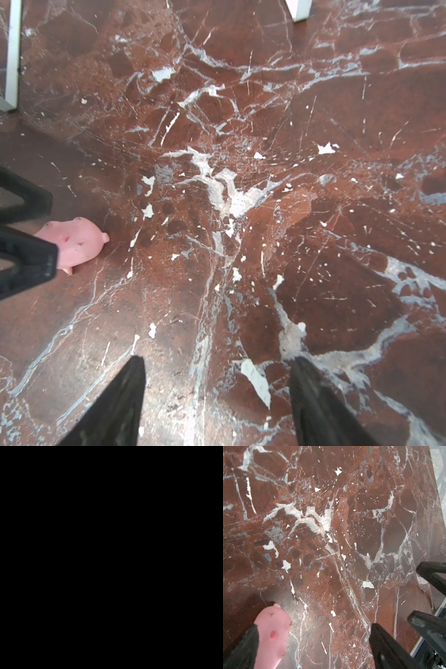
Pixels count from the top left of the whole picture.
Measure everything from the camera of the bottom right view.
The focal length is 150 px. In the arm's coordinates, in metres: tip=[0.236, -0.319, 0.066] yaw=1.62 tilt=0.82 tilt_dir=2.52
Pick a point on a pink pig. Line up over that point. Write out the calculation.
Pink pig: at (273, 629)
Where the gripper would land: (287, 618)
Error right in the picture ≈ -0.012 m
Error up in the picture ≈ -0.005 m
Picture right, in the arm's axes = (cos(yaw), sin(yaw)) = (cos(1.62), sin(1.62)) = (-0.049, 0.999)
Picture up, in the arm's axes = (-sin(yaw), cos(yaw)) = (-0.999, -0.049)
Move = error right × picture right + error up × picture up = -0.012 × (-0.049, 0.999) + (-0.005) × (-0.999, -0.049) = (0.006, -0.012) m
Target = tip + move = (0.236, -0.319) + (0.006, -0.012) = (0.242, -0.331) m
Distance to move = √(0.006² + (-0.012)²) = 0.013 m
Already lined up (within 0.02 m)? 0.013 < 0.02, so yes
